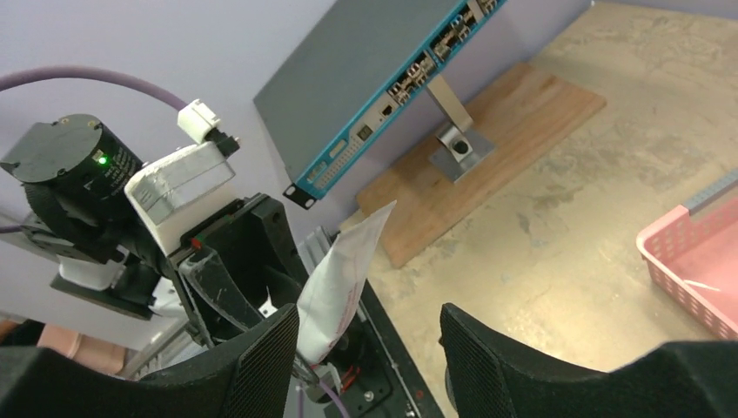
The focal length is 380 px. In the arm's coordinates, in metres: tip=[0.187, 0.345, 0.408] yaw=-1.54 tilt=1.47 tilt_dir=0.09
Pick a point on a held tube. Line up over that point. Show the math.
Held tube: at (344, 279)
Spot straight below the gripper: below the image
Offset right in the image ≈ -0.039 m
Offset up in the image ≈ 0.044 m
Image right, in the arm's axes = (cos(yaw), sin(yaw)) = (cos(-1.54), sin(-1.54)) = (0.031, -1.000)
Image up, in the arm's axes = (-sin(yaw), cos(yaw)) = (1.000, 0.031)
Move = offset right * image right + offset up * image up = -0.039 * (0.031, -1.000) + 0.044 * (1.000, 0.031) = (0.043, 0.040) m
Target = tip + move = (0.187, 0.345) + (0.043, 0.040) = (0.230, 0.385) m
Distance to move = sqrt(0.043^2 + 0.040^2) = 0.059 m
Lined up before the move (within 0.02 m)? 0.059 >= 0.02, so no
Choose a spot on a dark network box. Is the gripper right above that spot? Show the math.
Dark network box: at (383, 78)
Spot straight below the gripper: below the image
Offset right in the image ≈ -0.028 m
Offset up in the image ≈ 0.318 m
Image right, in the arm's axes = (cos(yaw), sin(yaw)) = (cos(-1.54), sin(-1.54)) = (0.031, -1.000)
Image up, in the arm's axes = (-sin(yaw), cos(yaw)) = (1.000, 0.031)
Move = offset right * image right + offset up * image up = -0.028 * (0.031, -1.000) + 0.318 * (1.000, 0.031) = (0.317, 0.038) m
Target = tip + move = (0.187, 0.345) + (0.317, 0.038) = (0.504, 0.383) m
Distance to move = sqrt(0.317^2 + 0.038^2) = 0.319 m
Lined up (within 0.02 m)? 0.319 >= 0.02, so no
